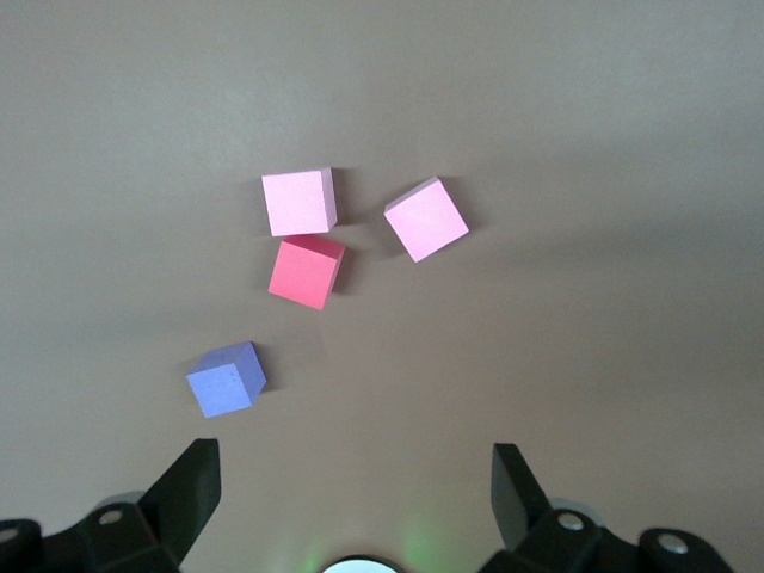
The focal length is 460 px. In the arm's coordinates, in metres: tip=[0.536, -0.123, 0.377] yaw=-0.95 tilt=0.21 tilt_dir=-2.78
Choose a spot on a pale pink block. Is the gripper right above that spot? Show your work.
Pale pink block: at (301, 205)
Where the gripper would land: (394, 250)
Gap right in the picture ≈ -0.089 m
Gap up in the picture ≈ 0.058 m
Picture right, in the arm's axes = (cos(yaw), sin(yaw)) = (cos(-0.95), sin(-0.95)) = (0.582, -0.813)
Picture up, in the arm's axes = (-sin(yaw), cos(yaw)) = (0.813, 0.582)
Move = gap right × picture right + gap up × picture up = -0.089 × (0.582, -0.813) + 0.058 × (0.813, 0.582) = (-0.005, 0.106) m
New position = tip + move = (0.536, -0.123) + (-0.005, 0.106) = (0.531, -0.017) m
Length of the move = √((-0.005)² + 0.106²) = 0.106 m
Lined up (within 0.02 m)? 0.106 ≥ 0.02, so no
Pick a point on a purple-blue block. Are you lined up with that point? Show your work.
Purple-blue block: at (227, 381)
Where the gripper would land: (394, 250)
Gap right in the picture ≈ -0.190 m
Gap up in the picture ≈ -0.139 m
Picture right, in the arm's axes = (cos(yaw), sin(yaw)) = (cos(-0.95), sin(-0.95)) = (0.582, -0.813)
Picture up, in the arm's axes = (-sin(yaw), cos(yaw)) = (0.813, 0.582)
Move = gap right × picture right + gap up × picture up = -0.190 × (0.582, -0.813) + (-0.139) × (0.813, 0.582) = (-0.224, 0.074) m
New position = tip + move = (0.536, -0.123) + (-0.224, 0.074) = (0.312, -0.049) m
Length of the move = √((-0.224)² + 0.074²) = 0.236 m
Lined up (within 0.02 m)? 0.236 ≥ 0.02, so no
